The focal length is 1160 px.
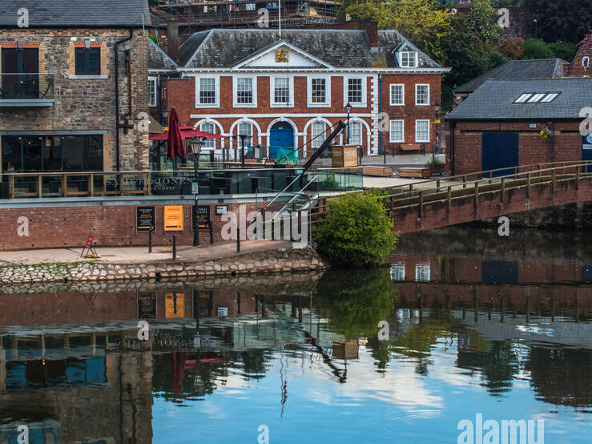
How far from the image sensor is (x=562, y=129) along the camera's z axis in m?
52.1

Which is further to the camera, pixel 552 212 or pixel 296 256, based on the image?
pixel 552 212

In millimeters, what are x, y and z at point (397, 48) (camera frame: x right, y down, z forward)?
(5932, -10116, 68473)

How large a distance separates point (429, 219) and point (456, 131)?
14889 mm

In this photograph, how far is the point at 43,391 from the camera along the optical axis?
22766 millimetres

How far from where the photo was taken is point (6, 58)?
39131mm

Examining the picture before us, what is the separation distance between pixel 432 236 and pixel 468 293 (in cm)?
1389

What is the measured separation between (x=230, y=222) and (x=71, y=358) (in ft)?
43.3

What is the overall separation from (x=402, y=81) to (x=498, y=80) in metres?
11.6

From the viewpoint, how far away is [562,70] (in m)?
67.9

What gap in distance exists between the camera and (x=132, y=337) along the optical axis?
2762cm

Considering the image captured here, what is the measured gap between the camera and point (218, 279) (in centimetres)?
3494

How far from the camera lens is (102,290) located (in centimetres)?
3309

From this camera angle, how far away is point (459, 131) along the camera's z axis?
180 ft

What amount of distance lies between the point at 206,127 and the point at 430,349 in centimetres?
4023

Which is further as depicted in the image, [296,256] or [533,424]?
[296,256]

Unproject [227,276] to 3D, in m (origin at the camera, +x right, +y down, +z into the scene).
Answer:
(-2.07, 1.64, 35.23)

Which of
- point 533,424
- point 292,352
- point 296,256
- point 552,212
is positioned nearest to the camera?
point 533,424

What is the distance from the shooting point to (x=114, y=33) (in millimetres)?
39479

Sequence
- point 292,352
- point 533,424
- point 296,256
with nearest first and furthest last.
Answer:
point 533,424
point 292,352
point 296,256

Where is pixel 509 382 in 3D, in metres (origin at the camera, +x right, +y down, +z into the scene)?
(4.32, 3.24, 23.48)

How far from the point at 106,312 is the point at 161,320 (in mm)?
1678

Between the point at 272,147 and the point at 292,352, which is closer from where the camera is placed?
the point at 292,352
